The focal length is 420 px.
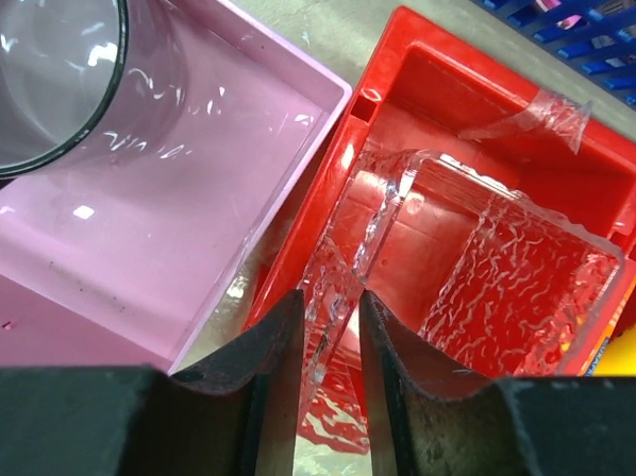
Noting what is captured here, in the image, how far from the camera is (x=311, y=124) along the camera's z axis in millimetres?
211

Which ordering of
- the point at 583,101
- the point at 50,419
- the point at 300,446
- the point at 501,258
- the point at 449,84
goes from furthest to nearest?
the point at 300,446, the point at 583,101, the point at 501,258, the point at 449,84, the point at 50,419

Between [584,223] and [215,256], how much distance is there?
0.173 meters

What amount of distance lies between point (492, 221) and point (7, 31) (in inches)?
9.63

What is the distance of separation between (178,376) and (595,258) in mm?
143

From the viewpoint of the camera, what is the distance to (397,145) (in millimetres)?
217

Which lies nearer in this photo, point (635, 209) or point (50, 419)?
point (50, 419)

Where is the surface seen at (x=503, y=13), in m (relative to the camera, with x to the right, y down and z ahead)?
(0.089, -0.107, 0.197)

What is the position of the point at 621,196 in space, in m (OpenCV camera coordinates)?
(0.117, -0.016, 0.156)

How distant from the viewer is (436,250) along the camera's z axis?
23.1 cm

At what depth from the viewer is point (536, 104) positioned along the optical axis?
143 millimetres

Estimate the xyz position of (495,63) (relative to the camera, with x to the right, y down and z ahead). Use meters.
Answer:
(0.060, -0.059, 0.140)

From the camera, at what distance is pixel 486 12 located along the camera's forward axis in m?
0.211

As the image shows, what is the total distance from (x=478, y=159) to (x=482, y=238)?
1.65 inches

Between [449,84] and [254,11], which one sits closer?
[449,84]

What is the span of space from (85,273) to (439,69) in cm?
19.3

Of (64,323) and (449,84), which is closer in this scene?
(449,84)

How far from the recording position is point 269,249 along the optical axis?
0.742 feet

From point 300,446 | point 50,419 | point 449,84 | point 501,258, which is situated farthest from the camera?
point 300,446

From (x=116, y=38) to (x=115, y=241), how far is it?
0.315ft

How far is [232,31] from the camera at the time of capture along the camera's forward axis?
0.169 m

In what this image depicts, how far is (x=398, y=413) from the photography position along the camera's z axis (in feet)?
0.197

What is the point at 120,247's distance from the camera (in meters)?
0.217
